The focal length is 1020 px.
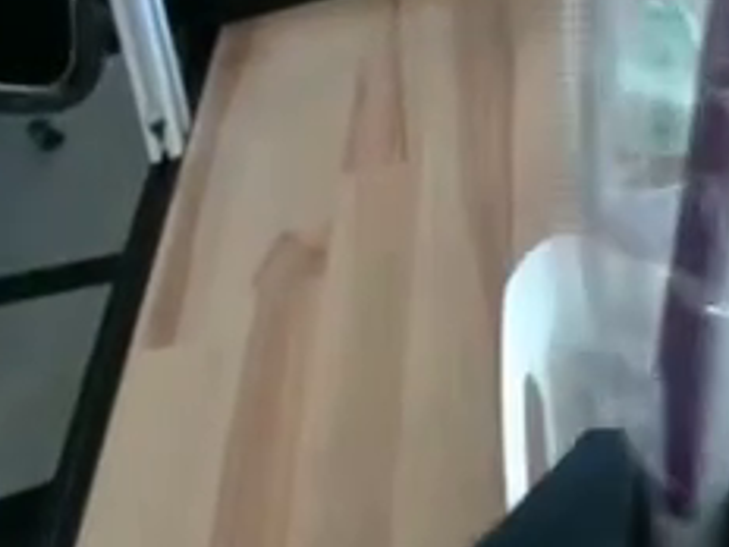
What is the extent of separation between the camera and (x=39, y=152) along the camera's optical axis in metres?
2.335

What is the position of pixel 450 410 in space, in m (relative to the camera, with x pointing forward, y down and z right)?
(0.408, 0.054, 0.035)

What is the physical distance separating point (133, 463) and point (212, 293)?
0.088m

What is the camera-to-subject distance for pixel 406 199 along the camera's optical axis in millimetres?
494

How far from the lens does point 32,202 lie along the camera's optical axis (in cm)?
223.3

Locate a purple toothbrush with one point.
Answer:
(721, 124)

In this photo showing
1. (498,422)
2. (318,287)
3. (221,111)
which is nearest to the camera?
(498,422)

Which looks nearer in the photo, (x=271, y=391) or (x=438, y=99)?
(x=271, y=391)

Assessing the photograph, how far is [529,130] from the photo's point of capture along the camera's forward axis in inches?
19.16

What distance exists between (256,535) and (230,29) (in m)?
0.340

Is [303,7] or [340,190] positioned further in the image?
[303,7]

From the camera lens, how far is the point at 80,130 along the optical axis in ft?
7.627

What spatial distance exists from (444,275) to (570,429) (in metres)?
0.147

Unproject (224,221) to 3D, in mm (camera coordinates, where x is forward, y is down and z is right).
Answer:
(539, -25, -66)

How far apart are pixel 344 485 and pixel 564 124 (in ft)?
0.646

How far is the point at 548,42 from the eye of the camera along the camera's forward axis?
0.522 m

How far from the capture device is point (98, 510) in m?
0.455

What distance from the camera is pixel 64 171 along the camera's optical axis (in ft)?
7.403
